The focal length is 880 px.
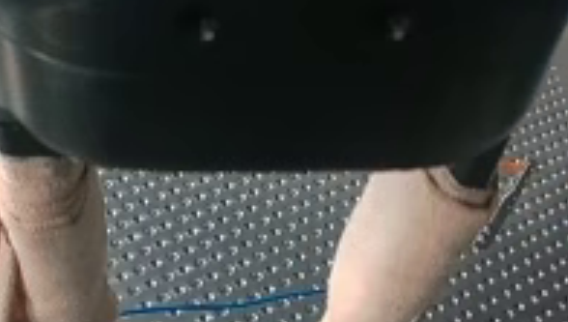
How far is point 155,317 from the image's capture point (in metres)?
0.555

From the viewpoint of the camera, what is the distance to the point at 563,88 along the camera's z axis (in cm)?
91.7

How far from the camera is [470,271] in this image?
668mm

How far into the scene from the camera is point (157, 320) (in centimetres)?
55.3

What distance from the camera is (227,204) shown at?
66.1 centimetres

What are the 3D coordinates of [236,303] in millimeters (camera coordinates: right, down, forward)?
(-31, 94, 582)

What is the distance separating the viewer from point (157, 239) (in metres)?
0.613

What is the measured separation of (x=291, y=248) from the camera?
25.18 inches

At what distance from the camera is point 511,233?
71.6 centimetres

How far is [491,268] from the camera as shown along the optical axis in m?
0.675
